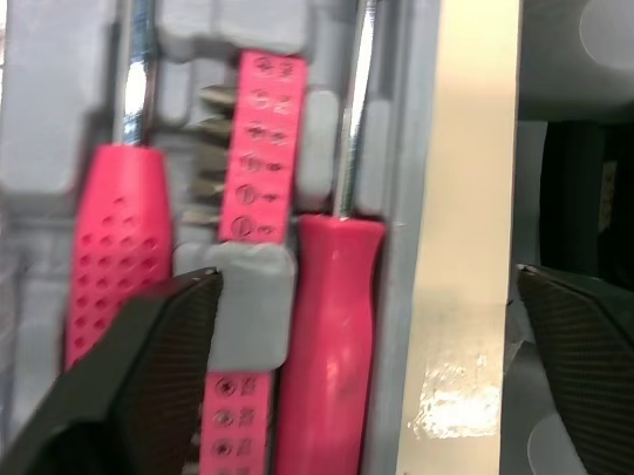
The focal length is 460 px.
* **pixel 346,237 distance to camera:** 11.3 cm
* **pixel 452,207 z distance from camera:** 14.2 cm
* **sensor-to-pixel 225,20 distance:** 11.3 cm
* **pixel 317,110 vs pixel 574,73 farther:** pixel 574,73
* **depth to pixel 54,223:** 11.2 cm
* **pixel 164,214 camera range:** 11.4 cm
